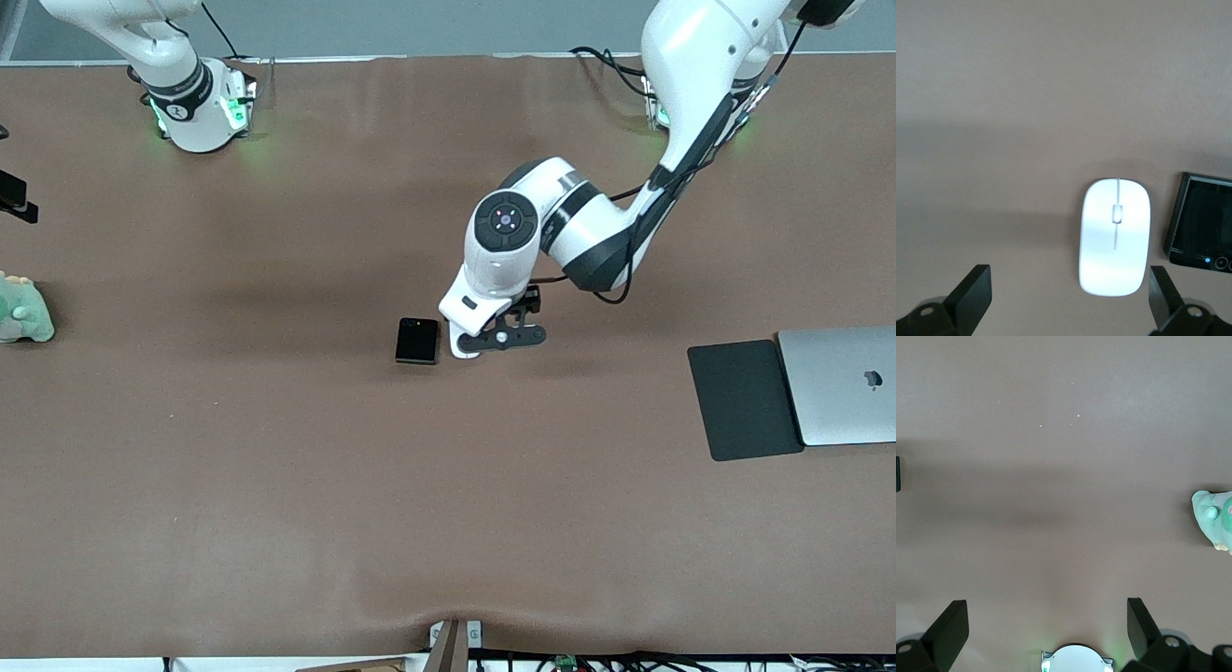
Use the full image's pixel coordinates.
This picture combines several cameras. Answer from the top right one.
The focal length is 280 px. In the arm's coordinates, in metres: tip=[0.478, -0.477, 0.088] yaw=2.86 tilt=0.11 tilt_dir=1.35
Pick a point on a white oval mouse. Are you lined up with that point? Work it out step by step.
White oval mouse: at (1114, 235)
Spot straight below the gripper: (1075, 224)
Offset right in the image ≈ 0.034 m
Offset up in the image ≈ -0.002 m
Image right, in the arm's axes = (cos(yaw), sin(yaw)) = (cos(2.86), sin(2.86)) = (-0.961, 0.278)
Image up, in the arm's axes = (-sin(yaw), cos(yaw)) = (-0.278, -0.961)
Move = offset right × image right + offset up × image up = 0.034 × (-0.961, 0.278) + (-0.002) × (-0.278, -0.961) = (-0.032, 0.011) m
Target = tip + move = (0.478, -0.477) + (-0.032, 0.011) = (0.446, -0.466) m
Length of the move = √((-0.032)² + 0.011²) = 0.034 m
Lined up (within 0.02 m)? 0.034 ≥ 0.02, so no
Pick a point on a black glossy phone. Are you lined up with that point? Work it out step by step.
Black glossy phone: at (1217, 228)
Spot straight below the gripper: (1075, 224)
Offset right in the image ≈ 0.124 m
Offset up in the image ≈ -0.002 m
Image right, in the arm's axes = (cos(yaw), sin(yaw)) = (cos(2.86), sin(2.86)) = (-0.961, 0.278)
Image up, in the arm's axes = (-sin(yaw), cos(yaw)) = (-0.278, -0.961)
Move = offset right × image right + offset up × image up = 0.124 × (-0.961, 0.278) + (-0.002) × (-0.278, -0.961) = (-0.119, 0.036) m
Target = tip + move = (0.478, -0.477) + (-0.119, 0.036) = (0.359, -0.441) m
Length of the move = √((-0.119)² + 0.036²) = 0.124 m
Lined up (within 0.02 m)? 0.124 ≥ 0.02, so no
